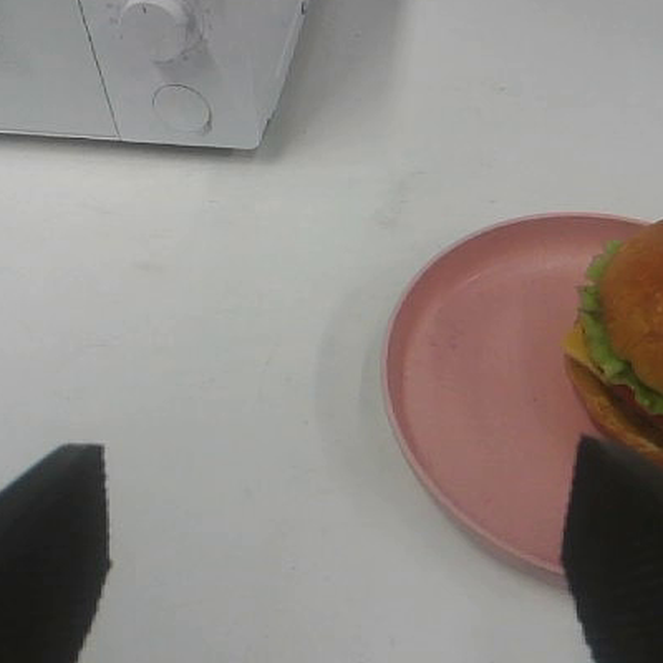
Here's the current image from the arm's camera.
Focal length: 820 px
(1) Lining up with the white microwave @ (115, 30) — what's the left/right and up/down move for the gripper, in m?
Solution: left 0.118, up 0.040
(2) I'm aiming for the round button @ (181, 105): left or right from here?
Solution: left
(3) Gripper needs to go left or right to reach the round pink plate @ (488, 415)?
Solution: right
